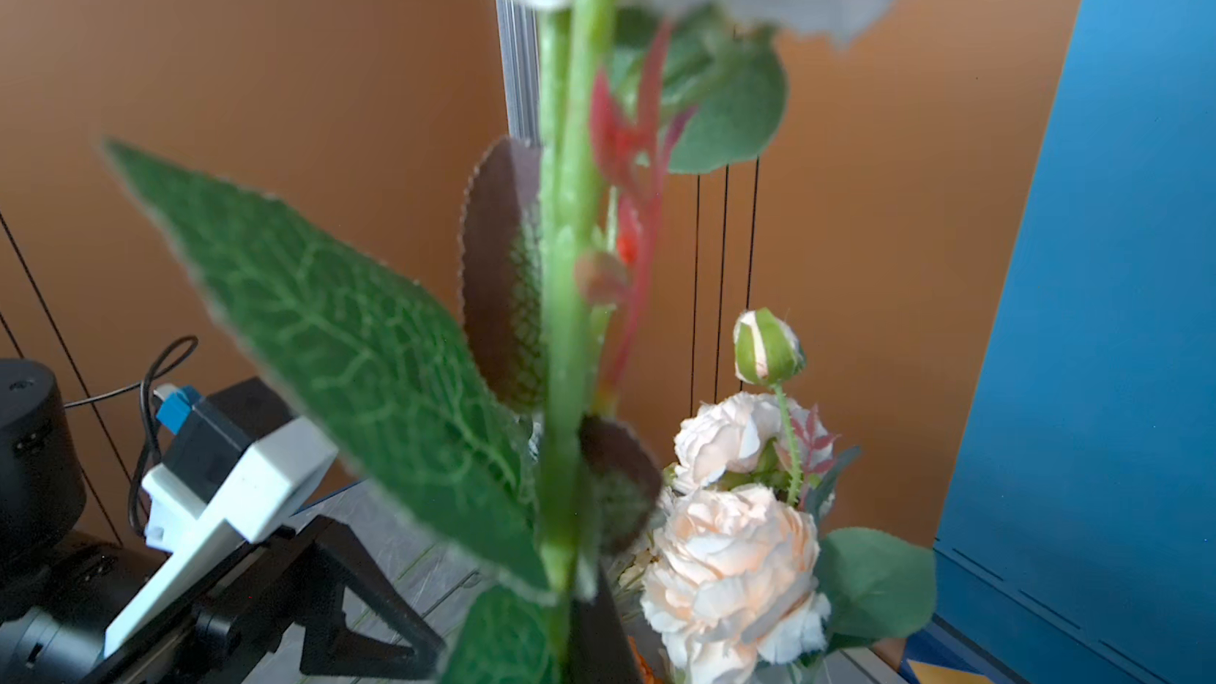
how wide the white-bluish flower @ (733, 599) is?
69 millimetres
